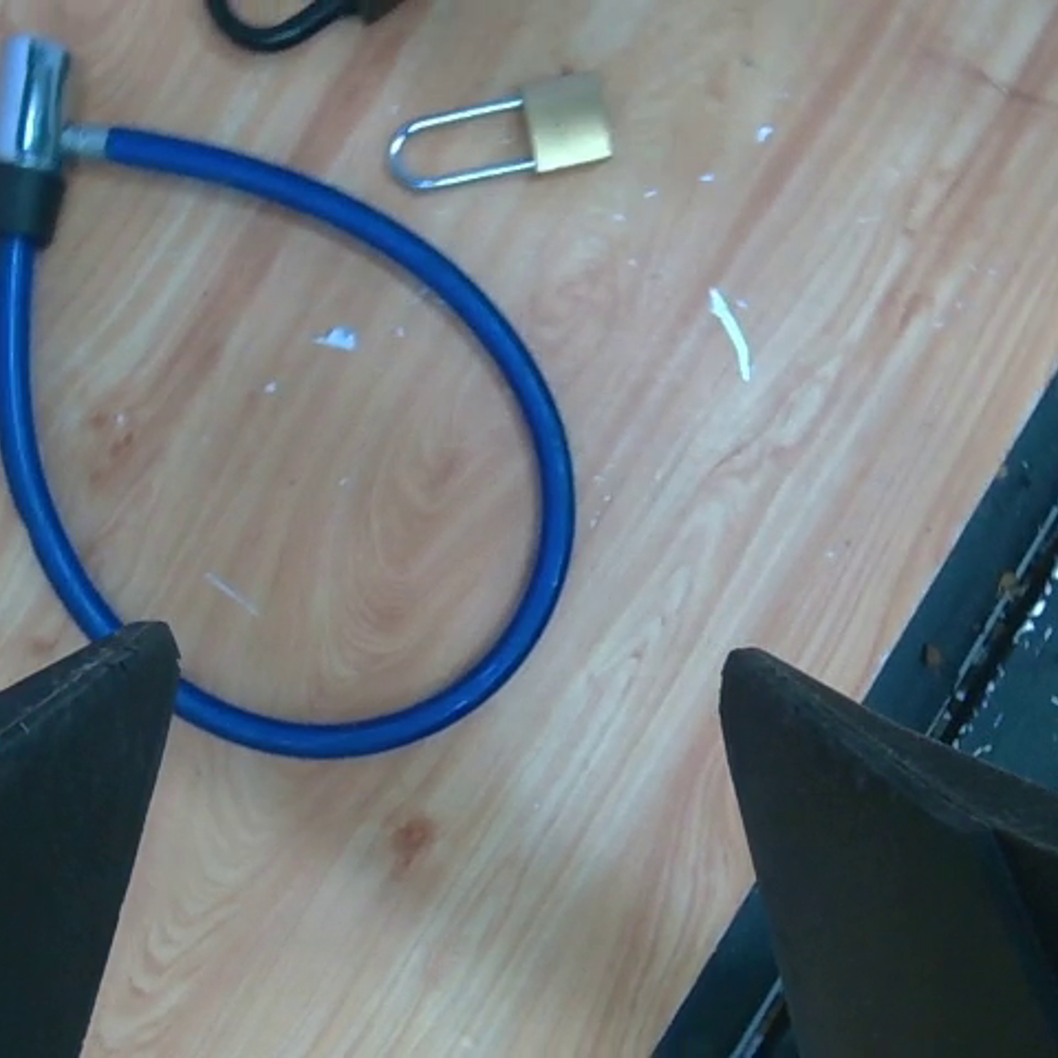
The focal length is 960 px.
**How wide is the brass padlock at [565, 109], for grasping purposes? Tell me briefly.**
The brass padlock at [565, 109] is approximately 1.0 inches in width.

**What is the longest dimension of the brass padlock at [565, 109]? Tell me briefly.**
In real life, the brass padlock at [565, 109] is about 3.0 inches long.

